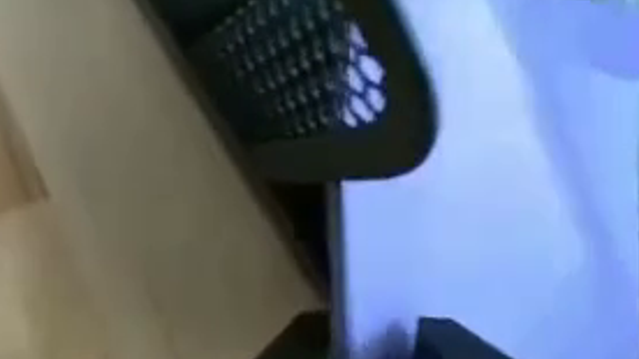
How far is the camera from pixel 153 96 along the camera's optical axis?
106mm

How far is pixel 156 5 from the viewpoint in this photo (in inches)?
4.10

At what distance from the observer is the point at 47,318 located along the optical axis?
0.099 m

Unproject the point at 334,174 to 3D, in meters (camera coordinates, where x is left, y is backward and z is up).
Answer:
(-0.002, -0.095, 0.000)

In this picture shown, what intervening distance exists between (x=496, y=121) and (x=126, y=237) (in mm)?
57

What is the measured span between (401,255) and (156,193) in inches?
1.39

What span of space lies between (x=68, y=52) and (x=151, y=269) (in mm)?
32

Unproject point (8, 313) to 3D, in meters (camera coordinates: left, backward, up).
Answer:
(0.041, -0.097, -0.018)

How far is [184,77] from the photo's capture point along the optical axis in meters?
0.108

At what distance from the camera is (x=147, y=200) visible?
10.5 centimetres

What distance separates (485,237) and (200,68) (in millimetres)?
49

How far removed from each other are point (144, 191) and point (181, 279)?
1.4 cm

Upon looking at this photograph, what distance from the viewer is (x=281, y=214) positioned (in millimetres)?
114

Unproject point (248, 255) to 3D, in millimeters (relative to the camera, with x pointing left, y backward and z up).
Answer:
(11, -112, -12)

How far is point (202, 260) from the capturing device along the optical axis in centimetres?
10.9

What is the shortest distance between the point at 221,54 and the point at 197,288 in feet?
0.110

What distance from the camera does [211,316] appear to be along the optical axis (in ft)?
0.358

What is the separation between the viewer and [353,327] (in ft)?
0.312
